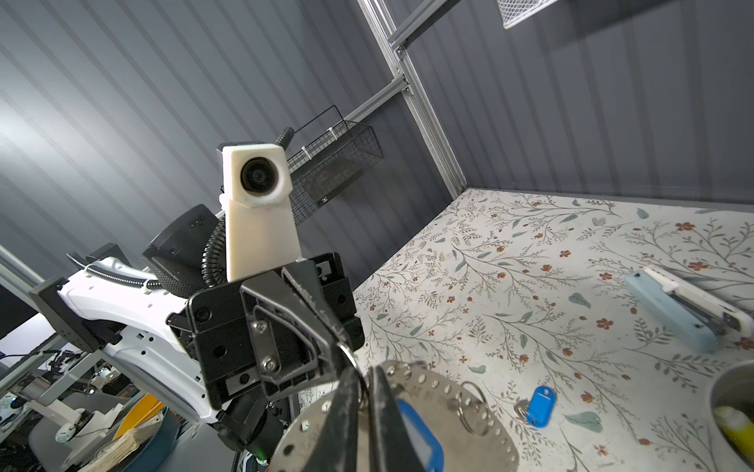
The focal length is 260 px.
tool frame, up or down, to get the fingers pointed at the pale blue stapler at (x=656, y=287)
down

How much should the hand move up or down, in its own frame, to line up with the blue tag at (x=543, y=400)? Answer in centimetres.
down: 23.3 centimetres

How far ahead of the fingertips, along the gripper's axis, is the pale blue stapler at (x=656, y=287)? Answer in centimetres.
19.4 centimetres

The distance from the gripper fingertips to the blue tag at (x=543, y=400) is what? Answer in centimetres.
35.0 centimetres

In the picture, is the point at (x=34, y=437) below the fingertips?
yes

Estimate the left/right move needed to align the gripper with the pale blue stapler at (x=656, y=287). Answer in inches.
right: 14.3 inches

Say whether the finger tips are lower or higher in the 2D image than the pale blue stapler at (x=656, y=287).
lower

